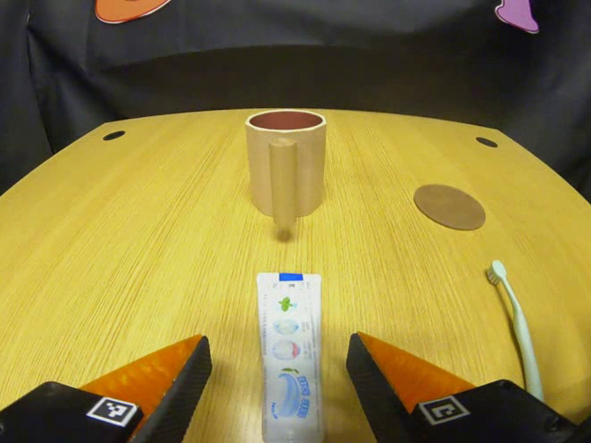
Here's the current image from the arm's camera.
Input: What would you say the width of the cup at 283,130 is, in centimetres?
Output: Approximately 7 cm.
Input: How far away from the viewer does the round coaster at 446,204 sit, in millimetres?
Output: Approximately 286 mm.
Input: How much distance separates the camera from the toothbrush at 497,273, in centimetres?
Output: Approximately 19 cm.
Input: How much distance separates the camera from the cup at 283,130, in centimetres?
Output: Approximately 22 cm.
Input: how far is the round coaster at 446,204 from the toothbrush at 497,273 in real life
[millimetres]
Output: Approximately 122 mm.
